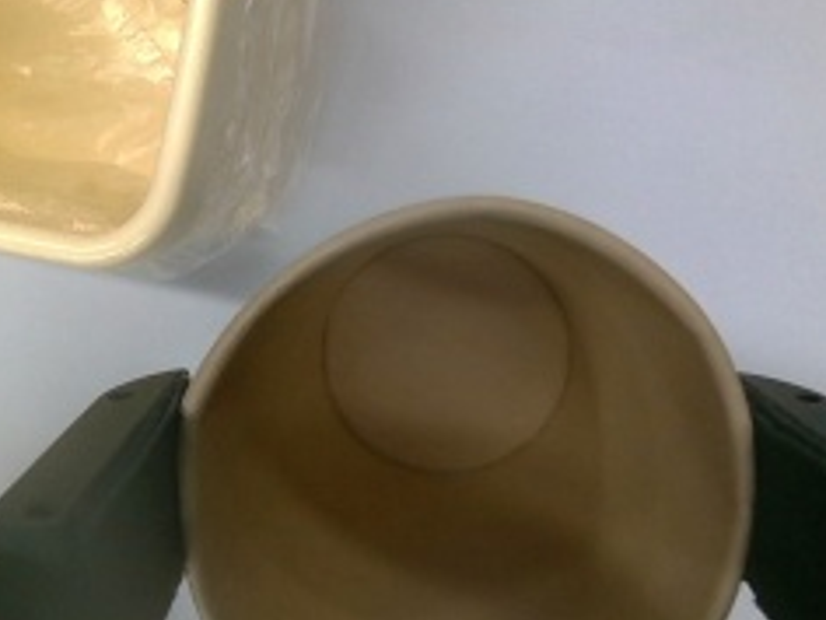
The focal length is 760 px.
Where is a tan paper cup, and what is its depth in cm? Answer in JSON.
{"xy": [470, 432], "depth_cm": 16.4}
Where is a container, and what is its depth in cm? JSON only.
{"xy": [36, 103], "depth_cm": 32.1}
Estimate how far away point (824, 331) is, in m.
0.33
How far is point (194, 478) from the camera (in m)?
0.08
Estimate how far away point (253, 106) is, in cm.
21.9
